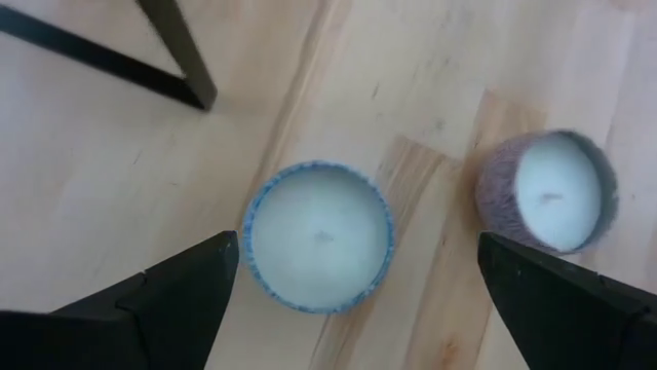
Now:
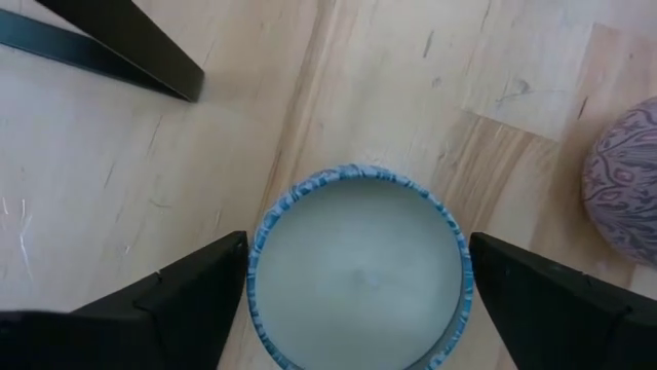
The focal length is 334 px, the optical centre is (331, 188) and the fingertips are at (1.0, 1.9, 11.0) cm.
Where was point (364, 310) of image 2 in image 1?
[323, 261]
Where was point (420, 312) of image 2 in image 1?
[359, 261]
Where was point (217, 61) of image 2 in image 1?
[227, 85]
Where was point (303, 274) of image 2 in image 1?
[282, 233]
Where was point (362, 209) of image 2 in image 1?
[325, 190]
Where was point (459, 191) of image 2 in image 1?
[392, 191]
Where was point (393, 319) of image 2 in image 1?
[342, 267]
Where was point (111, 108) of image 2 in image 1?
[141, 110]
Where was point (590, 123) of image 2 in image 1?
[482, 151]
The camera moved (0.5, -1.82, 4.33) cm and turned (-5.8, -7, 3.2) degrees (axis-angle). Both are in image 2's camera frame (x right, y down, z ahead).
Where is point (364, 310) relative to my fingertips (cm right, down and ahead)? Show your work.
In image 1: (323, 261)
Lens distortion: small
Corrected for the turn = (323, 261) rotated by (5.8, 7, -3.2) degrees = (367, 226)
Parallax in y = 226 - 310 = -84 px
Pixels from centre = 226 - 188 = 38 px
Depth = (focal length * move down - pixels from centre * move ahead) / parallax = (334 * (-1.82) - 38 * 4.33) / (-84) = (-607.88 - 164.54) / (-84) = -772.42 / (-84) = 9.2 cm
Right of the camera = (x - centre x) * depth / focal length = (364 - 331) * 9.2 / 334 = 0.9 cm
Down from the camera = (y - centre y) * depth / focal length = (310 - 188) * 9.2 / 334 = 3.4 cm
Offset = (right, down, depth) - fingertips = (0.9, 3.4, 9.2) - (1.0, 1.9, 11.0) = (-0.1, 1.5, -1.8) cm
Between the fingers? yes
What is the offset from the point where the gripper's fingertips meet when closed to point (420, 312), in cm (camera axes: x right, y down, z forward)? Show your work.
In image 1: (359, 261)
Lens distortion: small
Corrected for the turn = (359, 261) rotated by (5.8, 7, -3.2) degrees = (403, 224)
Parallax in y = 224 - 312 = -88 px
Pixels from centre = 224 - 188 = 36 px
Depth = (focal length * move down - pixels from centre * move ahead) / parallax = (334 * (-1.82) - 36 * 4.33) / (-88) = (-607.88 - 155.88) / (-88) = -763.76 / (-88) = 8.7 cm
Right of the camera = (x - centre x) * depth / focal length = (420 - 331) * 8.7 / 334 = 2.3 cm
Down from the camera = (y - centre y) * depth / focal length = (312 - 188) * 8.7 / 334 = 3.2 cm
Offset = (right, down, depth) - fingertips = (2.3, 3.2, 8.7) - (1.0, 1.9, 11.0) = (1.3, 1.3, -2.3) cm
Between the fingers? maybe
